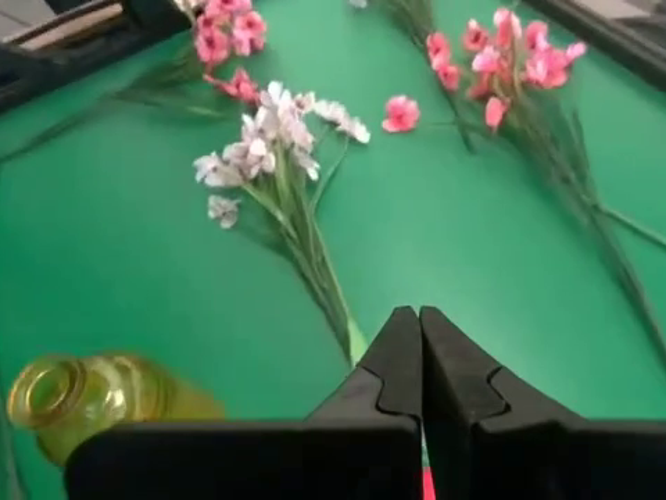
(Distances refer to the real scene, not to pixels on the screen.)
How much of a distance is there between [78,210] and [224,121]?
16.7cm

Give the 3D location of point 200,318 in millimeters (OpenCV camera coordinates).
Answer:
(-104, 55, 364)

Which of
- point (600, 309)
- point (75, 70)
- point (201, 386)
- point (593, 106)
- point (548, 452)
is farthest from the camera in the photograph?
point (75, 70)

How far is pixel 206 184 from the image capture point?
0.418 meters

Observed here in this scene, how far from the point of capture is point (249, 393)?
32.1cm

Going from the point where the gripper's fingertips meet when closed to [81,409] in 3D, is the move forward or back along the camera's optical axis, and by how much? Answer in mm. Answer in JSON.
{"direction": "forward", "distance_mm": 117}

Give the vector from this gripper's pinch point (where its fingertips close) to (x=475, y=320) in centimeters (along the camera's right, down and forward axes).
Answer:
(8.0, 3.1, 20.1)

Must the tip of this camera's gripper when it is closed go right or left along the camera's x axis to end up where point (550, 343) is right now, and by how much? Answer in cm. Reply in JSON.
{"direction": "right", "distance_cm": 12.5}

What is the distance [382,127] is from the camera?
1.404ft

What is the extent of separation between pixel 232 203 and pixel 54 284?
0.562 feet

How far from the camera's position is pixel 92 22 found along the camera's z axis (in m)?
0.606

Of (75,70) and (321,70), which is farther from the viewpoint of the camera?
(75,70)

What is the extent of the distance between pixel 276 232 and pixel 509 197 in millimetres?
198

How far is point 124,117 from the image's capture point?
526 mm

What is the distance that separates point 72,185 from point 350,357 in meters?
0.355

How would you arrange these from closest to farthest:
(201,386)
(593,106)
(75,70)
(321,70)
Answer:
(201,386)
(593,106)
(321,70)
(75,70)

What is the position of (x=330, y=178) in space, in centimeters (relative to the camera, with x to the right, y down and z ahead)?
(-0.1, -6.5, 41.0)

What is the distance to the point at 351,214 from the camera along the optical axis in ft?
1.255

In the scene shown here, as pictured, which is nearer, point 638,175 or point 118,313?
point 638,175

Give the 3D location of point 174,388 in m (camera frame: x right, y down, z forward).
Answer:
(-0.091, 0.080, 0.267)

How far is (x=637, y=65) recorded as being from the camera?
388mm

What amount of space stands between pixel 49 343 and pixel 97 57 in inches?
14.67

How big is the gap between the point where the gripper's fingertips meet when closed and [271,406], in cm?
23.2

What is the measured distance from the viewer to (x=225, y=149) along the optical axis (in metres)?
0.416

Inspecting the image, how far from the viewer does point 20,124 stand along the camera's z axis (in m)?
0.558

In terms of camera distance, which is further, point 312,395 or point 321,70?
point 321,70
